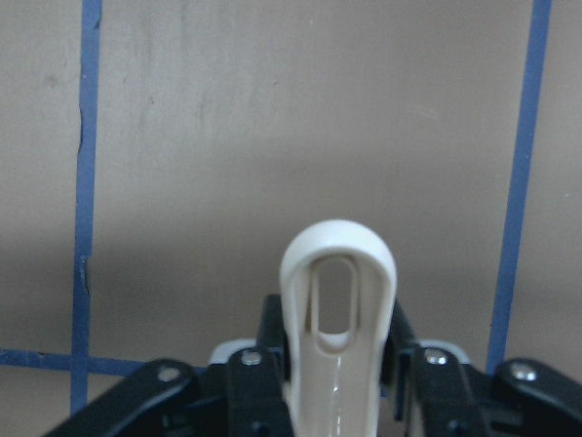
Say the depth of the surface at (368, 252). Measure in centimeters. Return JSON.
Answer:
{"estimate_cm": 13.0}
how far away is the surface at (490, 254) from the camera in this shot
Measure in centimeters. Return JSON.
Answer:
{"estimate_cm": 25.7}
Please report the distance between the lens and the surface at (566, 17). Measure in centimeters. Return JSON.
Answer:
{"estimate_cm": 24.7}
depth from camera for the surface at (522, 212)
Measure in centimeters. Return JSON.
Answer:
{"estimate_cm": 25.5}
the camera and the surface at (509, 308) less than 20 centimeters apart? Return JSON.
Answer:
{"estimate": false}
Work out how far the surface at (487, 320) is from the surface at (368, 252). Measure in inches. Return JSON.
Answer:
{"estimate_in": 6.5}
